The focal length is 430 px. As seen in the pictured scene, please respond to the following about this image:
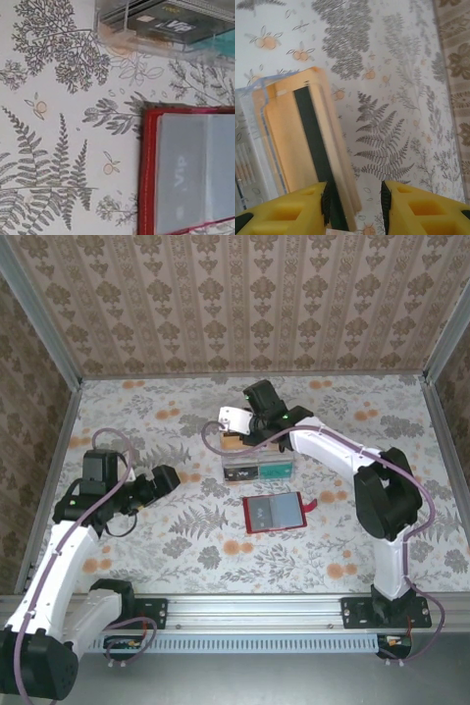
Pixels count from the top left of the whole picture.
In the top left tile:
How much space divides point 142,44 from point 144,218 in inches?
5.20

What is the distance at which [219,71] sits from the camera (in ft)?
1.332

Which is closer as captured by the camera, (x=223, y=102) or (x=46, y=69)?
(x=46, y=69)

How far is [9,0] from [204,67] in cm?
20.0

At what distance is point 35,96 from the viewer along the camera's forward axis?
10.64 inches

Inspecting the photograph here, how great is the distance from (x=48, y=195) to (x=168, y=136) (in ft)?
0.368

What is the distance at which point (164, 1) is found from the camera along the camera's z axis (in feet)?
0.882

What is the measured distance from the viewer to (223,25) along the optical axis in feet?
1.062

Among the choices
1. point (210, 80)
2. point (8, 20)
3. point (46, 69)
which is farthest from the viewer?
point (210, 80)

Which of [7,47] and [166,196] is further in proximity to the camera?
[166,196]

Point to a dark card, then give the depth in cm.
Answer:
[175,22], 30.6 cm

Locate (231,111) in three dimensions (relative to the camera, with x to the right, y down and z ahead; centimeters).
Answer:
(10.6, -0.7, 41.3)

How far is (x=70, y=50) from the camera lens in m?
0.287

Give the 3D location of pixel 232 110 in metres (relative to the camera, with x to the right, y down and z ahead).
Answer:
(0.108, -0.008, 0.417)

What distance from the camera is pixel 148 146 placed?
0.332 m

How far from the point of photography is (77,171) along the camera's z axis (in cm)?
29.6

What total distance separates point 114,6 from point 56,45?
0.052 metres

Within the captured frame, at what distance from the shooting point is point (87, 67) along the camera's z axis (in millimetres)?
298
